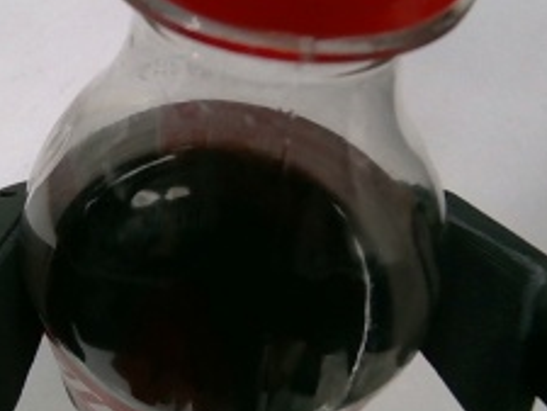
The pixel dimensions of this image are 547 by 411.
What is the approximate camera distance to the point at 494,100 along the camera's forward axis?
1.018 ft

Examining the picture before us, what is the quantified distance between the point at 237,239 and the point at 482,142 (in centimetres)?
25.0

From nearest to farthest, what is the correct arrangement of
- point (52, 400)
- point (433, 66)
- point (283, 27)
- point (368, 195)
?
point (283, 27), point (368, 195), point (52, 400), point (433, 66)

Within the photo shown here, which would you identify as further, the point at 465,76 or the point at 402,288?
the point at 465,76

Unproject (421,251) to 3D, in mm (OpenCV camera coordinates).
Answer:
(22, 7, 84)

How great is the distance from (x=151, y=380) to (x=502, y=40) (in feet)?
1.101

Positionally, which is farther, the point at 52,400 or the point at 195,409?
the point at 52,400

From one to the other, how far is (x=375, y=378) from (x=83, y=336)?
42mm

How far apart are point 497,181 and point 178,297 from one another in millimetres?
241

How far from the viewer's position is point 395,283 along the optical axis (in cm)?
7.8

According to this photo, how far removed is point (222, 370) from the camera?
0.069 metres

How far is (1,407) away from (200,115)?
5.3 centimetres

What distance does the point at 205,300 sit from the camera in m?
0.067

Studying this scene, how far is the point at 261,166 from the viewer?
0.223 ft

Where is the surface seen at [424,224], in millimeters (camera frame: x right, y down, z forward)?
(22, 3, 85)

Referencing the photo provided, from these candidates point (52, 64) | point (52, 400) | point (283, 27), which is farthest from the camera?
point (52, 64)

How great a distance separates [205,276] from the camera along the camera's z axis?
67mm

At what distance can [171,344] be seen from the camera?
2.69 inches

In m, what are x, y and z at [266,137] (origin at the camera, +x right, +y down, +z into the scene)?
(-0.001, -0.009, 0.068)

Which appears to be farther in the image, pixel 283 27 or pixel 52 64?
pixel 52 64

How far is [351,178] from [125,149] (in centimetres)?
3.0

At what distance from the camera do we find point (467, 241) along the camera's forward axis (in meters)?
0.092

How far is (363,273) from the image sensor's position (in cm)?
7.3
